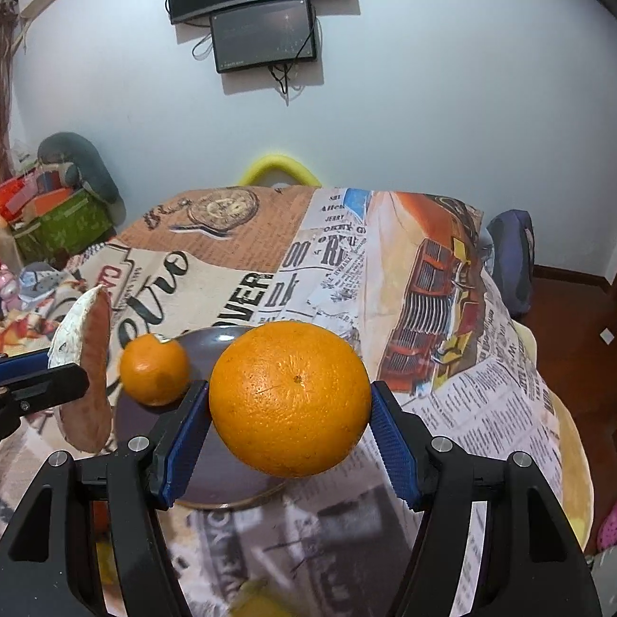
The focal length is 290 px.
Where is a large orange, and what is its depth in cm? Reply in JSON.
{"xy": [289, 388], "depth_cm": 9.2}
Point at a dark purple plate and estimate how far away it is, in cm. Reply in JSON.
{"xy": [220, 481], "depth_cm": 19.0}
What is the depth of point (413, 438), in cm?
7.7
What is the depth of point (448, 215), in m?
0.415
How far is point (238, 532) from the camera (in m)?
0.165
